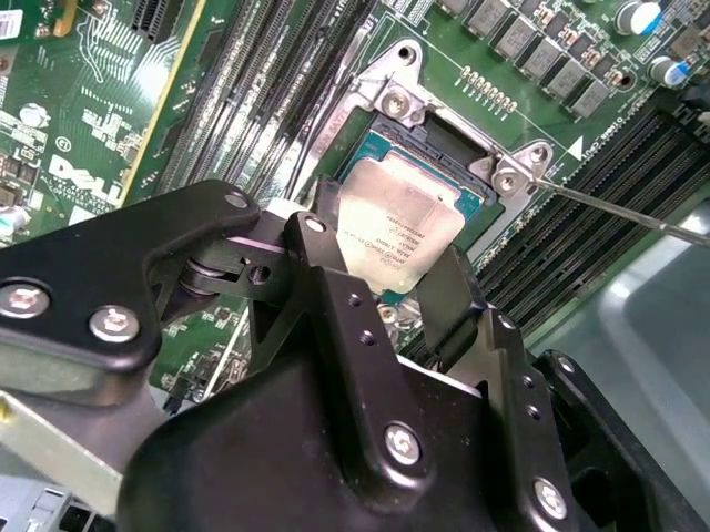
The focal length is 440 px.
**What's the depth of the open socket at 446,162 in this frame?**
Its depth is about 5.9 inches.

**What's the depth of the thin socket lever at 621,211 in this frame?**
Its depth is about 4.5 inches.

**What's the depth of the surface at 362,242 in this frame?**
Its depth is about 6.1 inches.

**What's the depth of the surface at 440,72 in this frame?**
Its depth is about 5.3 inches.

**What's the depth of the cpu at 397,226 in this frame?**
Its depth is about 6.0 inches.

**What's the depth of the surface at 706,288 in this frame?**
Its depth is about 5.8 inches.

